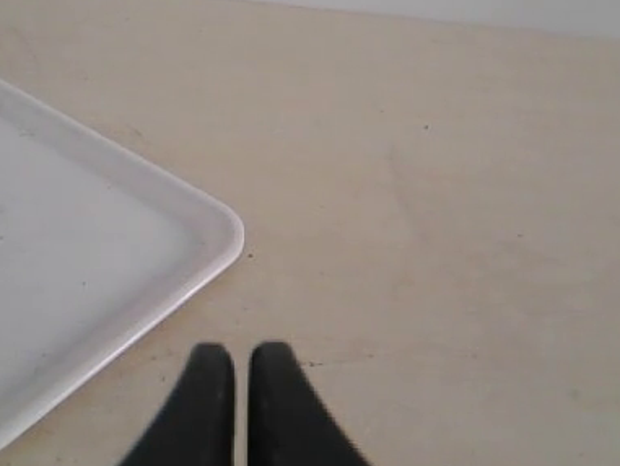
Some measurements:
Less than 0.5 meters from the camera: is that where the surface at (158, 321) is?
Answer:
Yes.
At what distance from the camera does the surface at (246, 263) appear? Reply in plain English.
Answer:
About 0.399 meters.
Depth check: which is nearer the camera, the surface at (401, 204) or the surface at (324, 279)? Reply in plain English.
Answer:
Looks like the surface at (324, 279).
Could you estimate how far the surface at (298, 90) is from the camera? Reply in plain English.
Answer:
About 0.548 meters.
